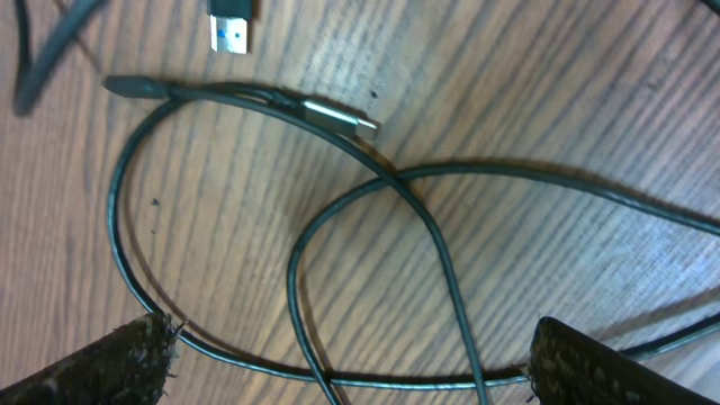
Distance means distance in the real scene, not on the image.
range the point at (581, 369) to the point at (677, 101)	100mm
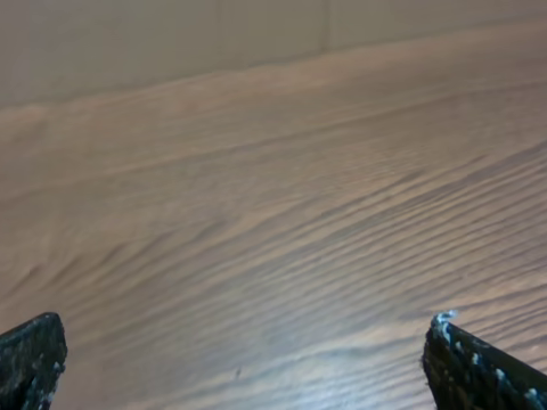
range the point at (515, 191) to the point at (520, 187)	9mm
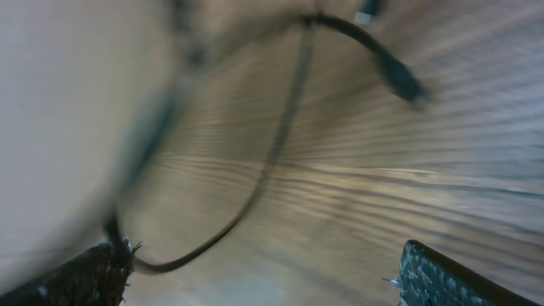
range the point at (418, 76) to the point at (26, 196)	706mm
